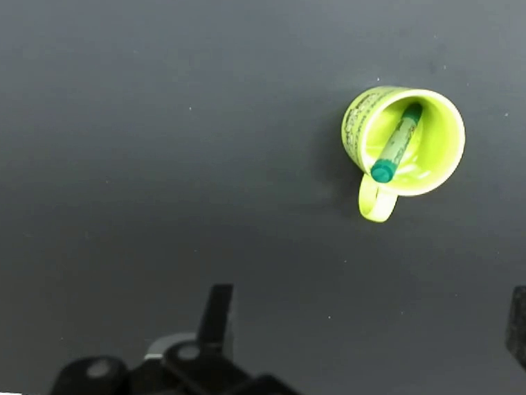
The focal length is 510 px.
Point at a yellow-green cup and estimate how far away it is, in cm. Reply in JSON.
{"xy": [371, 120], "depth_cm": 40.8}
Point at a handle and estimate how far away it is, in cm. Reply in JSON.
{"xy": [377, 212], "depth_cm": 45.5}
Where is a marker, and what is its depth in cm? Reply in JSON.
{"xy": [383, 168], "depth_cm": 40.6}
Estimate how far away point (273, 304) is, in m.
0.56
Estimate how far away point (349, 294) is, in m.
0.57
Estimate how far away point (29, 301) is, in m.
0.54
